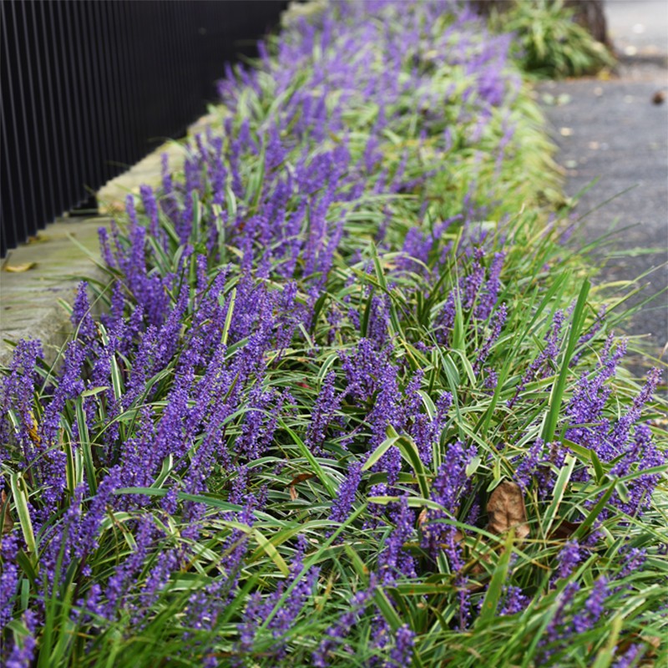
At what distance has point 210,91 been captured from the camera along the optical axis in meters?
6.73

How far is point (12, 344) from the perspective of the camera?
2598 millimetres

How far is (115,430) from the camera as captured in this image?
2223mm

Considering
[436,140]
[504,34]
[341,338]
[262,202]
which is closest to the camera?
[341,338]

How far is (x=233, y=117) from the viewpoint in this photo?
18.4ft

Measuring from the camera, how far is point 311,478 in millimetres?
2279

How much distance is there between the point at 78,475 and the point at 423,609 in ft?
2.66

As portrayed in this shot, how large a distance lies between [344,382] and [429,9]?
26.5 ft

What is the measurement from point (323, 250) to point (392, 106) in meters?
2.89

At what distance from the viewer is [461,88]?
670cm

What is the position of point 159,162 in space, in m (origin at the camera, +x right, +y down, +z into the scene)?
(-0.96, -0.94, 5.14)

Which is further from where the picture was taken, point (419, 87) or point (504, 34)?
point (504, 34)

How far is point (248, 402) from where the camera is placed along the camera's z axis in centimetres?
221

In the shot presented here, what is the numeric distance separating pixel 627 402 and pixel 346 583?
1.22 metres

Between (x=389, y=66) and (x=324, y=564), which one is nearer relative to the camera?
(x=324, y=564)

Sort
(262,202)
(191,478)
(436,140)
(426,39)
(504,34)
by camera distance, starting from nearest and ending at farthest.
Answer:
(191,478)
(262,202)
(436,140)
(426,39)
(504,34)

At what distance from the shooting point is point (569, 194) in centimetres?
614

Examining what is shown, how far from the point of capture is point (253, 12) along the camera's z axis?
27.9 ft

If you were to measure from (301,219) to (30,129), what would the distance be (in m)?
1.16

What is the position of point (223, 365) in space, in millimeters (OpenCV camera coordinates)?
(-282, 80, 2391)

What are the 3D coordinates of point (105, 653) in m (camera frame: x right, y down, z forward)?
(-0.39, 0.54, 1.58)

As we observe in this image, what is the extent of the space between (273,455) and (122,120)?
2820 millimetres

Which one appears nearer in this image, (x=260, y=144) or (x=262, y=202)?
(x=262, y=202)
